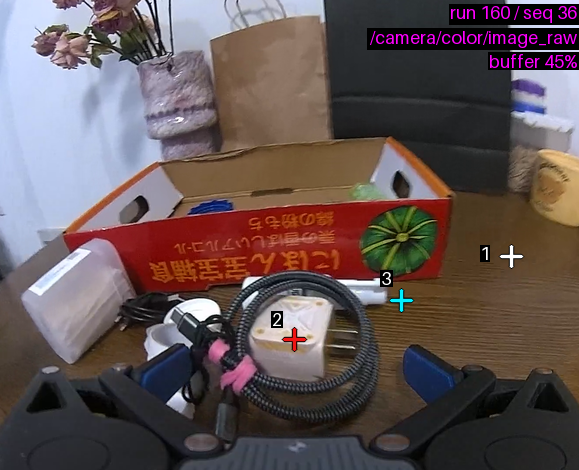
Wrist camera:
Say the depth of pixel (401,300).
22.6 centimeters
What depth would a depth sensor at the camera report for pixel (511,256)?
25.9 centimeters
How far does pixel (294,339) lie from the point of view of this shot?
16.3 centimeters
